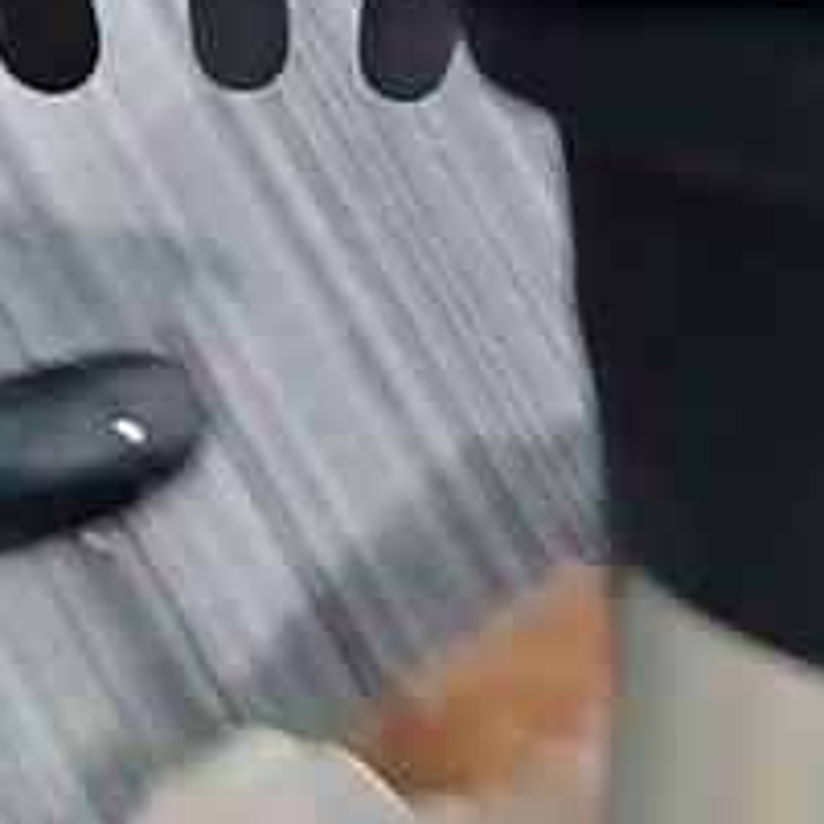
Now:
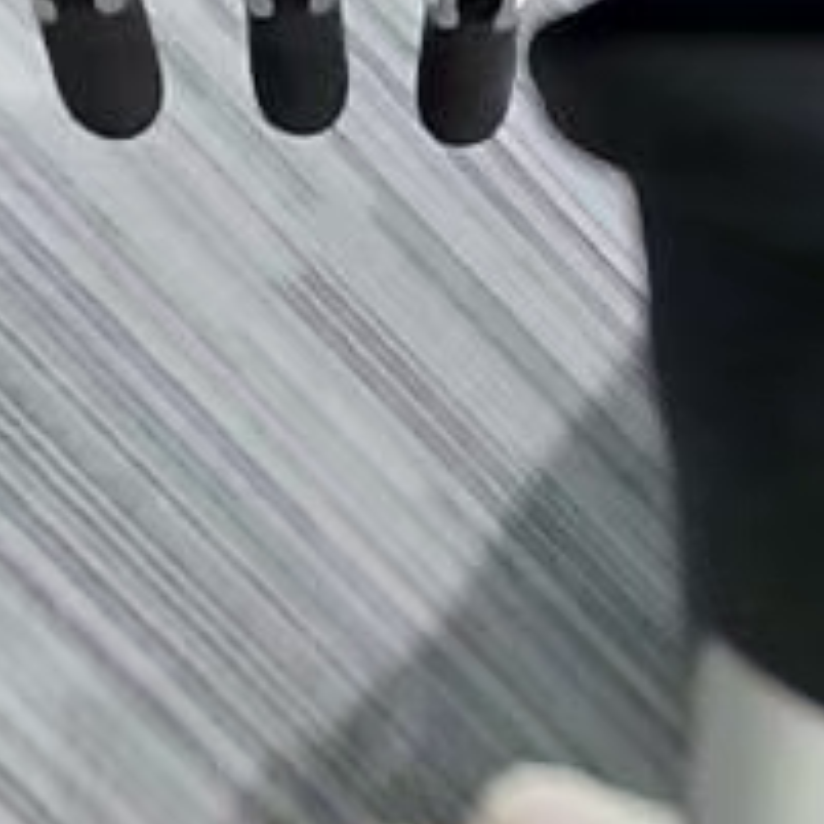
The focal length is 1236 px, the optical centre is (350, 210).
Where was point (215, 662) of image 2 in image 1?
[434, 325]
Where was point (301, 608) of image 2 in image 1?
[541, 301]
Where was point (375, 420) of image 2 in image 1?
hidden
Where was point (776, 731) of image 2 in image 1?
on the gripper
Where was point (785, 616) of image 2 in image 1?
on the gripper
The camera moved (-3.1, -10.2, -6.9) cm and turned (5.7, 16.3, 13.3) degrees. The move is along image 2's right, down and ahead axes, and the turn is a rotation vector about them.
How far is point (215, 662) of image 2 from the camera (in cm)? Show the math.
Match in image 1: (434, 325)
Lens distortion: small
Without the rotation = (434, 325) rotated by (-5.7, -16.3, -13.3) degrees = (120, 472)
Disparity in y = 472 − 662 = -190 px
Pixels from centre = 472 − 210 = 262 px
Depth = (focal length × move down − pixels from centre × move ahead) ÷ disparity = (1236 × (-10.2) − 262 × (-6.9)) ÷ (-190) = (-12607.2 − (-1807.8)) ÷ (-190) = -10799.4 ÷ (-190) = 56.8 cm
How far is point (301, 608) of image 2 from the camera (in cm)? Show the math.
Match in image 1: (541, 301)
Lens distortion: small
Without the rotation = (541, 301) rotated by (-5.7, -16.3, -13.3) degrees = (220, 419)
Disparity in y = 419 − 608 = -189 px
Pixels from centre = 419 − 210 = 209 px
Depth = (focal length × move down − pixels from centre × move ahead) ÷ disparity = (1236 × (-10.2) − 209 × (-6.9)) ÷ (-189) = (-12607.2 − (-1442.1)) ÷ (-189) = -11165.1 ÷ (-189) = 59.1 cm
